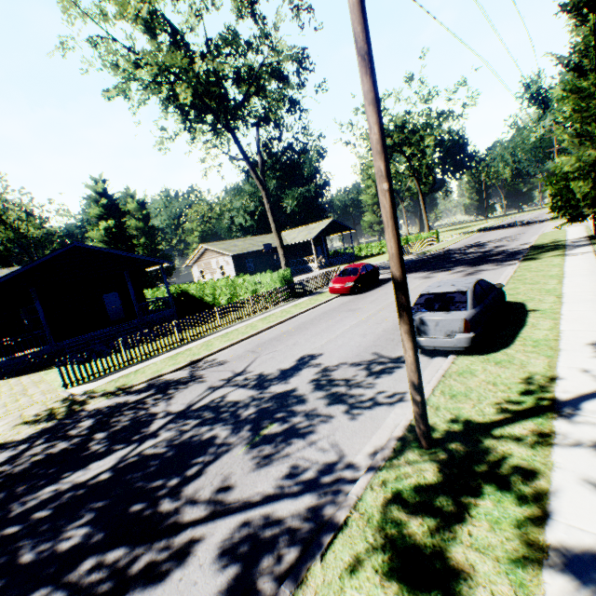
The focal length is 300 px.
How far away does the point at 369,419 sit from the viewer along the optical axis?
590 cm

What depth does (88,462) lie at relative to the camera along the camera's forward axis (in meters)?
6.44

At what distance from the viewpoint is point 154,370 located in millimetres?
11695

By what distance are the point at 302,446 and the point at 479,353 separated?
5002 millimetres

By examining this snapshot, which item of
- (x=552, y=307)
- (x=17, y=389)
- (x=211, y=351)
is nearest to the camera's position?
(x=552, y=307)

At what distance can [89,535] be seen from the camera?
4.50 m

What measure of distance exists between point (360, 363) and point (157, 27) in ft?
66.6

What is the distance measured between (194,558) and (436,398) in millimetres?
4791

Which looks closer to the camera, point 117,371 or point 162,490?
point 162,490

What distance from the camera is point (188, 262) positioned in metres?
43.0

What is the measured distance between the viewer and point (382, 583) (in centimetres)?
301

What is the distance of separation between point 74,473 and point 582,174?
89.9 feet

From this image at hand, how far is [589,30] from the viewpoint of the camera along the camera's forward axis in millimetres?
16422

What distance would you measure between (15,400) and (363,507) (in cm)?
1461

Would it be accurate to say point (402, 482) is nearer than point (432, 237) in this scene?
Yes

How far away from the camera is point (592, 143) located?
56.2ft

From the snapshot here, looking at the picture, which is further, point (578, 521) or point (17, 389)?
point (17, 389)

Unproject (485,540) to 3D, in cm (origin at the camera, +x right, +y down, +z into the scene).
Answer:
(201, 260, 320)

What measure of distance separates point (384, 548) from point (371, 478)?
1.01 metres

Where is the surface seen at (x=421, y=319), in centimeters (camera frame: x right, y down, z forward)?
(321, 57, 776)

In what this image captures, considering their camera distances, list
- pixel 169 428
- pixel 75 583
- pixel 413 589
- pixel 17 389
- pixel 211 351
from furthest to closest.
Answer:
1. pixel 17 389
2. pixel 211 351
3. pixel 169 428
4. pixel 75 583
5. pixel 413 589

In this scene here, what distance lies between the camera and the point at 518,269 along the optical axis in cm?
1564

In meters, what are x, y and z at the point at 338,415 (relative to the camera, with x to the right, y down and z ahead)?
(0.85, 2.47, 6.24)
